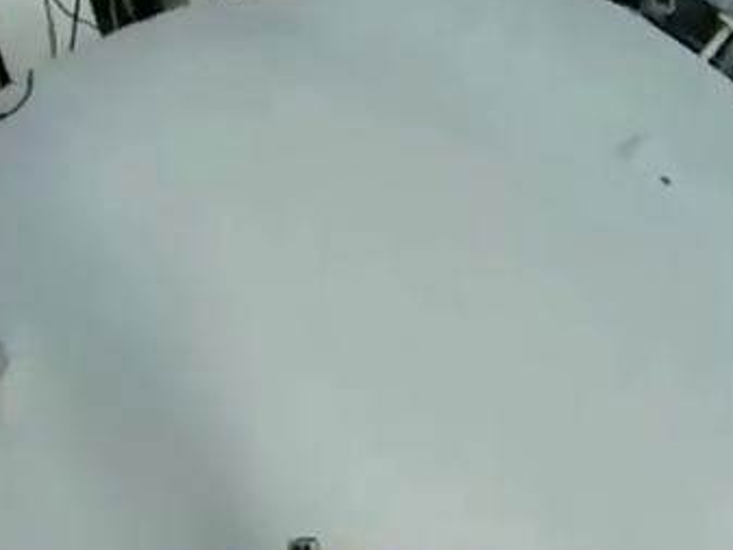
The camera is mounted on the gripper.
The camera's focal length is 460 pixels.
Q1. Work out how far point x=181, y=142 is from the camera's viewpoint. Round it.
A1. It's roughly 26 centimeters from the lens.

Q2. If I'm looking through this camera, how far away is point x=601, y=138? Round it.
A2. Looks like 31 centimeters.

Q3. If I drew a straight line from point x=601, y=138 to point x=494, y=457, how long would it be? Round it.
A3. Around 27 centimeters.

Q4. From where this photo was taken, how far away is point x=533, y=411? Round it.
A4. 17 centimeters.

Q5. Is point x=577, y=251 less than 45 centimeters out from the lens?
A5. yes

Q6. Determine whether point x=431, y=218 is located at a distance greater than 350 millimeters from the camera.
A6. no

